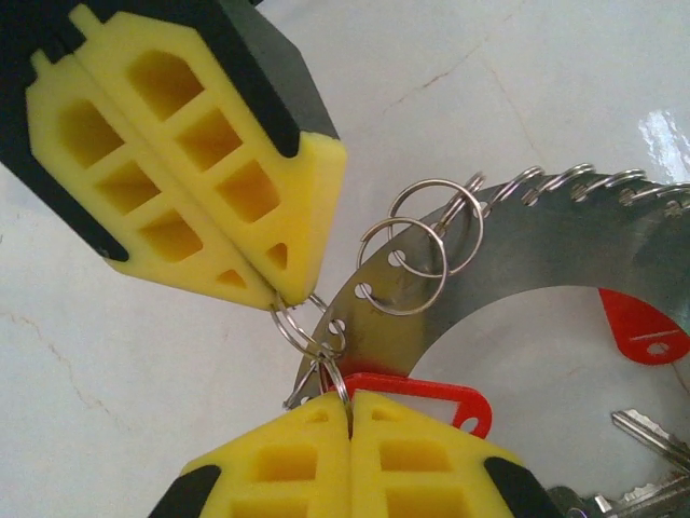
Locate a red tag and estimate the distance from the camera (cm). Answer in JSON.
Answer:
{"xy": [421, 389], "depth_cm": 10.9}

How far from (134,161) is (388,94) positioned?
166 millimetres

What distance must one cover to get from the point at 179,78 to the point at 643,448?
0.564ft

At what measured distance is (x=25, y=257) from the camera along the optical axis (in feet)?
1.049

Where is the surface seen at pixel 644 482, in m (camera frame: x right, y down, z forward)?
(0.097, 0.073, 0.136)

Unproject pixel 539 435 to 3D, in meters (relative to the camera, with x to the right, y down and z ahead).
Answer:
(0.070, 0.064, 0.152)

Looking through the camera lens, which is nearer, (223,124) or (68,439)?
(223,124)

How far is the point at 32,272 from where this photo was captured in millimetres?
311

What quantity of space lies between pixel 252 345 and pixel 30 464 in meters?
0.174

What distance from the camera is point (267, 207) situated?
0.289 feet

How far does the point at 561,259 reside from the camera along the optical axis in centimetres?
10.5

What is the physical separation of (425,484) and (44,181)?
8.7cm

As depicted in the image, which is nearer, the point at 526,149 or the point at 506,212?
the point at 506,212

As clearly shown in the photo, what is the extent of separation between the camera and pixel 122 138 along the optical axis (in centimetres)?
7.8

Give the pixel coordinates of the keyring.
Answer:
(518, 248)

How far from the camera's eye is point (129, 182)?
0.086 m

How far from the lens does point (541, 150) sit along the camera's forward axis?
17.8 cm

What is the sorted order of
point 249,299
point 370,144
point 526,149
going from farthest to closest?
point 370,144 > point 526,149 > point 249,299

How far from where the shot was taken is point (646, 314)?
0.424 feet
